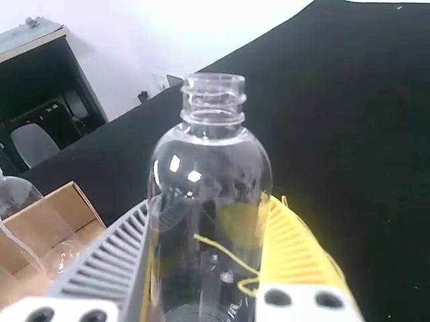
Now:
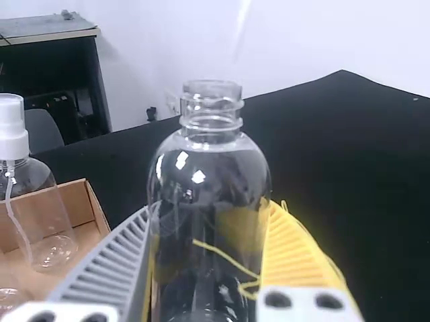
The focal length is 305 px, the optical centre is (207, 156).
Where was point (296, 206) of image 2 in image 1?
[291, 152]
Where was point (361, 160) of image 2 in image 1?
[351, 88]
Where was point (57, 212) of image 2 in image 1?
[53, 221]
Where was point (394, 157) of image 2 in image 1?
[384, 76]
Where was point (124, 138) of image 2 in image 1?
[112, 131]
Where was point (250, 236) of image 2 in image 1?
moved
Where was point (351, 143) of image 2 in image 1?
[338, 73]
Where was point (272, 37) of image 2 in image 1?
out of view
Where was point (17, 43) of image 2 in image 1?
out of view
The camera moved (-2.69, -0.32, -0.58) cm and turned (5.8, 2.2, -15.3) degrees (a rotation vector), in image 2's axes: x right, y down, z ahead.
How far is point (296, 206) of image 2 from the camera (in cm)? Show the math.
Match in image 1: (291, 152)
Lens distortion: small
With the camera's turn undone = (291, 152) rotated by (-5.8, -2.2, 15.3) degrees = (273, 203)
Disparity in x = 273 - 296 = -23 px
Pixels from centre = 273 - 207 = 66 px
Depth = (focal length · move right - pixels from centre · move ahead) / disparity = (305 · (-2.69) - 66 · (-0.58)) / (-23) = (-820.45 - (-38.28)) / (-23) = -782.17 / (-23) = 34.0 cm
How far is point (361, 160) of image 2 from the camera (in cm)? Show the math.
Match in image 1: (351, 88)
Lens distortion: small
With the camera's turn undone = (351, 88) rotated by (-5.8, -2.2, 15.3) degrees = (344, 158)
Disparity in x = 344 - 361 = -17 px
Pixels from centre = 344 - 207 = 137 px
Depth = (focal length · move right - pixels from centre · move ahead) / disparity = (305 · (-2.69) - 137 · (-0.58)) / (-17) = (-820.45 - (-79.46)) / (-17) = -740.99 / (-17) = 43.6 cm
